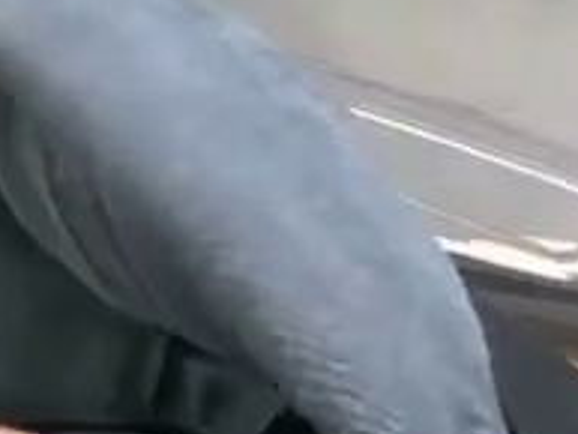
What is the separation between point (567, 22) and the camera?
5.340 ft

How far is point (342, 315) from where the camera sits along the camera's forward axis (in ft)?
0.258

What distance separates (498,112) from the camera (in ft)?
4.983

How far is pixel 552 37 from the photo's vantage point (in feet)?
5.285

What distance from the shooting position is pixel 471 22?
1655 millimetres

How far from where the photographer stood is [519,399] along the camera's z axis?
0.077 m
